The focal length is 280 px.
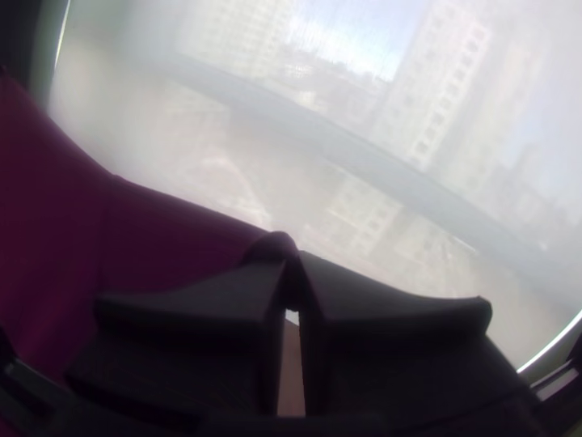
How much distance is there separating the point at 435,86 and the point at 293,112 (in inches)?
9.91

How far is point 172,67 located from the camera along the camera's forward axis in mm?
511

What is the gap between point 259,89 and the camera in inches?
18.54

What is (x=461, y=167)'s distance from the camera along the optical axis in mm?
394

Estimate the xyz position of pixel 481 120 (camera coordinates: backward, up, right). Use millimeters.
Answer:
(-352, 148, 310)

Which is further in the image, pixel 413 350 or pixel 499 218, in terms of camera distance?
pixel 499 218

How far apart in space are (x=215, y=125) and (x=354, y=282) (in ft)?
1.766

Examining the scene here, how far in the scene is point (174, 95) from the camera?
0.536 metres

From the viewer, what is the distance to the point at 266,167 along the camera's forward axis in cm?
52.9

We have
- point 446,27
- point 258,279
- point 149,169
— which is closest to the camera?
point 258,279

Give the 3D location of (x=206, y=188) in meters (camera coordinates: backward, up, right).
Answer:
(-0.596, 0.063, -0.188)

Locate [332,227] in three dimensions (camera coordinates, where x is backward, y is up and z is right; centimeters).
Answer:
(-52.7, -1.8, 7.9)

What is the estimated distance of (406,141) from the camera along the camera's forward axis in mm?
416

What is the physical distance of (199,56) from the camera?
0.482 meters

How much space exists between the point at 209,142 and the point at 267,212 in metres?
0.192

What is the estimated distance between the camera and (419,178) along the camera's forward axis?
43.1 cm

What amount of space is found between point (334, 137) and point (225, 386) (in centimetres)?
46.4

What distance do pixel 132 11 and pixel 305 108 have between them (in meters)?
0.554

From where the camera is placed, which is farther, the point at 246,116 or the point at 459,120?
the point at 246,116

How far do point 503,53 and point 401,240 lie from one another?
15.19 inches

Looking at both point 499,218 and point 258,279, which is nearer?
point 258,279

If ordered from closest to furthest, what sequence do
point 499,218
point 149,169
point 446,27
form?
point 446,27
point 499,218
point 149,169

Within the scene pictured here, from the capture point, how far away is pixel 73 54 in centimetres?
60.8
